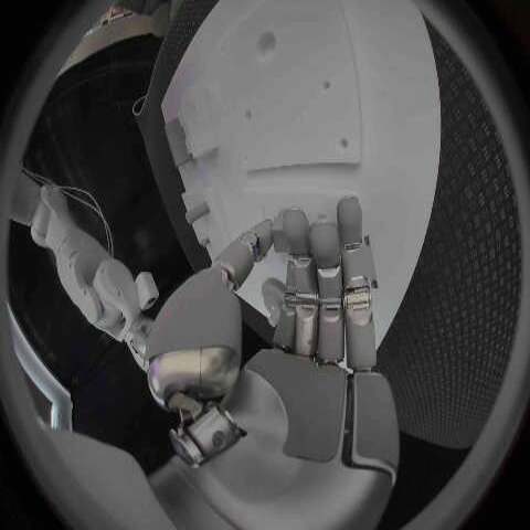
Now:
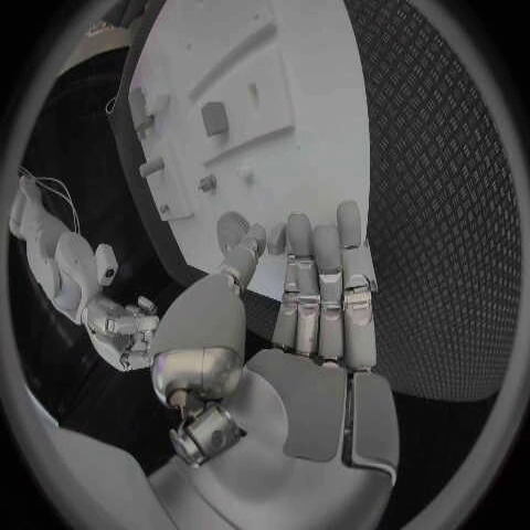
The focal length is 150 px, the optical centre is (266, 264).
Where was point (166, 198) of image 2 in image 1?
[207, 233]
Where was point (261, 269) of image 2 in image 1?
hidden
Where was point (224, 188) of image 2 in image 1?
[275, 262]
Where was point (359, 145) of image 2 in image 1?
[397, 293]
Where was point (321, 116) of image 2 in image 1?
[376, 264]
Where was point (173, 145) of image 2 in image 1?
[220, 196]
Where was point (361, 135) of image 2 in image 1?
[401, 288]
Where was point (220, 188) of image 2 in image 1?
[270, 259]
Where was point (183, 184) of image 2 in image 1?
[229, 234]
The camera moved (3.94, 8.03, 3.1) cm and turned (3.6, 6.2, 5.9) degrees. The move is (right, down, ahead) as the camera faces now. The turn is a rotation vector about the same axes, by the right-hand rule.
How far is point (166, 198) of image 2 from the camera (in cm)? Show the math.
Match in image 1: (207, 233)
Lens distortion: too large to triangulate
Depth by eye ~ 23.2 cm
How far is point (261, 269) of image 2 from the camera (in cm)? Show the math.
Match in image 1: hidden, so can't triangulate
Depth by eye ~ 20.4 cm
